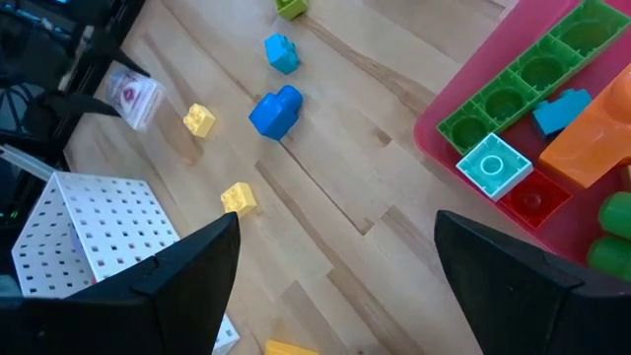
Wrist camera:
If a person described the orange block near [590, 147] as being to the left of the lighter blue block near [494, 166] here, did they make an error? Yes
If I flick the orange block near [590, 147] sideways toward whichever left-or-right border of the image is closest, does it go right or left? Right
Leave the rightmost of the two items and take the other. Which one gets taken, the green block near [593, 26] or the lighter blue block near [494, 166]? The lighter blue block
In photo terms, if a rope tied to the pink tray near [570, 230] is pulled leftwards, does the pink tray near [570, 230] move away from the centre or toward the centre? Toward the centre
